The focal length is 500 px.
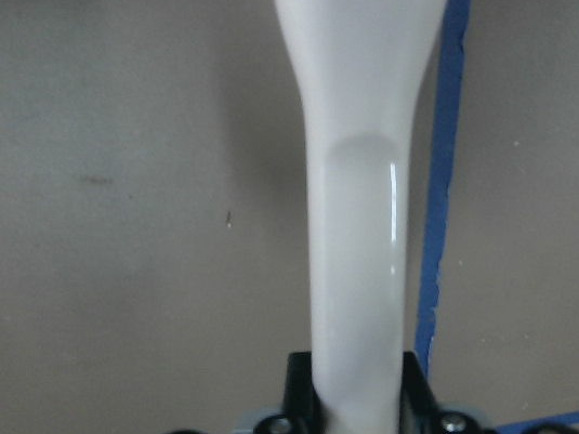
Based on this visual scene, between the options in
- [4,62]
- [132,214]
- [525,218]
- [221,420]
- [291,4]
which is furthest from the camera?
[221,420]

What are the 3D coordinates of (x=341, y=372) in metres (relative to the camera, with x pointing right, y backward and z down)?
(0.013, -0.129, 0.040)

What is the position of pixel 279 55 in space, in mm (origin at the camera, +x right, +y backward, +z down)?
(-3, -162, -52)

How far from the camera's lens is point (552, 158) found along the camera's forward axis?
7.46 inches

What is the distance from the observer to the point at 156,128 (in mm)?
165

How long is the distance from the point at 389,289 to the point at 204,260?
8.6 cm

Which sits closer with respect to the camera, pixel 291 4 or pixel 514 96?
pixel 291 4

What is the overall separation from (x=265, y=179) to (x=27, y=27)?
0.087m

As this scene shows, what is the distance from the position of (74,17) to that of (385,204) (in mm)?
112

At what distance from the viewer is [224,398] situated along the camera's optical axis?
219 millimetres

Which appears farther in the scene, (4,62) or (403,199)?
(4,62)

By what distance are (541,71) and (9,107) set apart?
0.595 ft

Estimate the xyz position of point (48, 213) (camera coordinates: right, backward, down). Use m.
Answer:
(-0.085, -0.181, -0.001)

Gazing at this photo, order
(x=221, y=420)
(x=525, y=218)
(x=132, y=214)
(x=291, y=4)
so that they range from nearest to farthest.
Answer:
1. (x=291, y=4)
2. (x=132, y=214)
3. (x=525, y=218)
4. (x=221, y=420)

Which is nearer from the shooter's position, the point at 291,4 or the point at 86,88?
the point at 291,4

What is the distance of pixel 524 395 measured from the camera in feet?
0.818

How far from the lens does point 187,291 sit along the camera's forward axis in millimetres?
194

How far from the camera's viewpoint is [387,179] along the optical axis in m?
0.117

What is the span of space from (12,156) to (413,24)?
0.452ft

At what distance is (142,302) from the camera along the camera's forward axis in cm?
19.3

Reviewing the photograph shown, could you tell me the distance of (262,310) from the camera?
20.3 cm

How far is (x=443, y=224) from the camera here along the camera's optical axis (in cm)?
20.0

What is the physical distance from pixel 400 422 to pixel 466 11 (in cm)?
13.5
